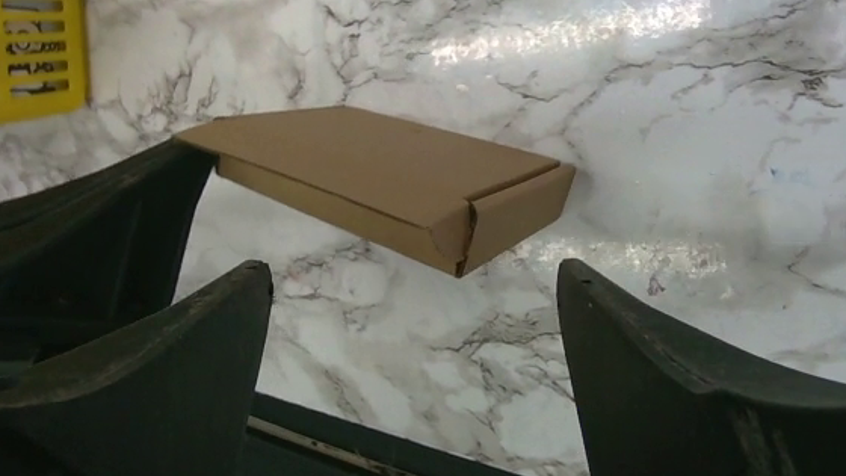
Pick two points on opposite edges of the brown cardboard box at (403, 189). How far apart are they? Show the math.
Physical size ~ 15.5 cm
Edges: (186, 131), (542, 227)
Size in the image = sqrt((542 - 186)**2 + (227 - 131)**2) = 369 px
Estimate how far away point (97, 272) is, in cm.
22.9
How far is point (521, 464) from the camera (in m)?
0.299
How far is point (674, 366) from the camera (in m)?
0.081
